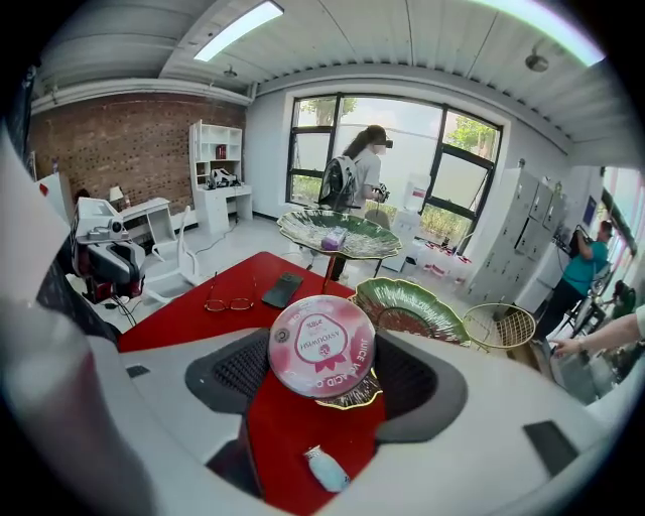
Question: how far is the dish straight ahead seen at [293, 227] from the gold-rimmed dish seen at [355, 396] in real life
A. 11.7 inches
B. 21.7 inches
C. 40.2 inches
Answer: A.

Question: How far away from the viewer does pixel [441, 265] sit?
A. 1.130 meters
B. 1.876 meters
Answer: B.

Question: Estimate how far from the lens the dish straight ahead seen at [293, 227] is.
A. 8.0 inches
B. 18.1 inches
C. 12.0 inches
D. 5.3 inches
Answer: A.

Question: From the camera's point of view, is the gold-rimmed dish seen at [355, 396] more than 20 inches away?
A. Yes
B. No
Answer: B.

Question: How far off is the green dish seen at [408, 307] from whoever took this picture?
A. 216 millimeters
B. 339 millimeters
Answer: A.

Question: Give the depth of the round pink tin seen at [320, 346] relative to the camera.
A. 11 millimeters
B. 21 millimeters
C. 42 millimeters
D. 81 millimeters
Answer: D.

